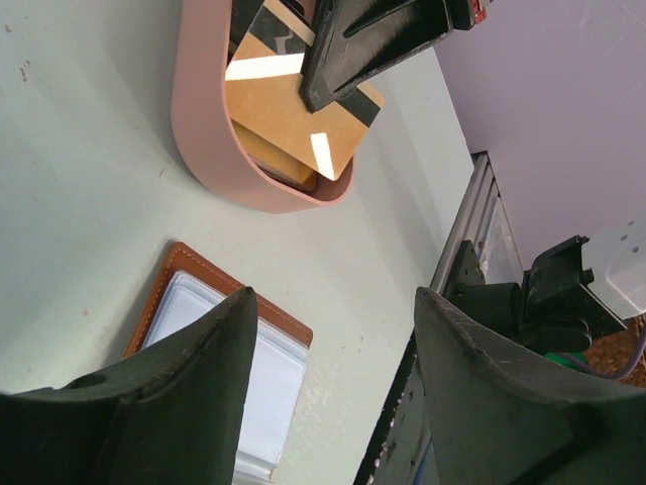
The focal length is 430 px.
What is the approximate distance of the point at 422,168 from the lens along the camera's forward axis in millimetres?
453

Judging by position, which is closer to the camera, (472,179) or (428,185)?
(428,185)

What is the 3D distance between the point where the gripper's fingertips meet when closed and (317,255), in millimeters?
138

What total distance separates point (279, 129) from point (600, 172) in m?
0.58

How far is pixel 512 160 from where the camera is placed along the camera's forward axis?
0.66m

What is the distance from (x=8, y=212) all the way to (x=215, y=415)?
4.35 inches

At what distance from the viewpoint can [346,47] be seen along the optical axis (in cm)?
20.6

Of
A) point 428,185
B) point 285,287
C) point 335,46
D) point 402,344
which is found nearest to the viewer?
point 335,46

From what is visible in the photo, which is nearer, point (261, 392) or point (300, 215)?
point (261, 392)

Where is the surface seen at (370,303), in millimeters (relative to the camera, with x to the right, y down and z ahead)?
(37, 47, 333)

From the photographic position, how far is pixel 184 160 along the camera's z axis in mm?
206

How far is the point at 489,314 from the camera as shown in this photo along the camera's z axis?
41.1 centimetres

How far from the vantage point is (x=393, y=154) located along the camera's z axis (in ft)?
1.32

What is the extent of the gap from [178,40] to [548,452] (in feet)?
0.72

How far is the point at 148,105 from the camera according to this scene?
0.661 feet

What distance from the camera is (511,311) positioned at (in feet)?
1.31

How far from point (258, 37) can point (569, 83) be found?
525 millimetres

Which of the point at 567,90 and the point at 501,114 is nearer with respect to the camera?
the point at 567,90

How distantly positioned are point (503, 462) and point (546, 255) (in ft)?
1.25

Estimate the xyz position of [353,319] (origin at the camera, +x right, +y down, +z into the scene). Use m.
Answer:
(0.022, 0.055, 0.311)

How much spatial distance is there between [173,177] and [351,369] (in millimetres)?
177

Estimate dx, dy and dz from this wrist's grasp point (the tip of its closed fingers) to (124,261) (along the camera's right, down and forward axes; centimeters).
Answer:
(-8.6, -1.1, 3.2)

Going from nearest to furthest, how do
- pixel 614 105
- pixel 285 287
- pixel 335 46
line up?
pixel 335 46, pixel 285 287, pixel 614 105

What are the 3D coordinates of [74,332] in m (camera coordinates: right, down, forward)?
(-0.092, 0.033, 0.162)

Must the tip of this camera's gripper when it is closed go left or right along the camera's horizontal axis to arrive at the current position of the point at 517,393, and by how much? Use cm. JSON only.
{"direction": "right", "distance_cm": 2.4}

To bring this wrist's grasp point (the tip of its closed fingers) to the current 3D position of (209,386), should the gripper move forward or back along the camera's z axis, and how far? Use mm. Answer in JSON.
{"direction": "back", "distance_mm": 55}

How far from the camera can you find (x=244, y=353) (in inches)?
5.02
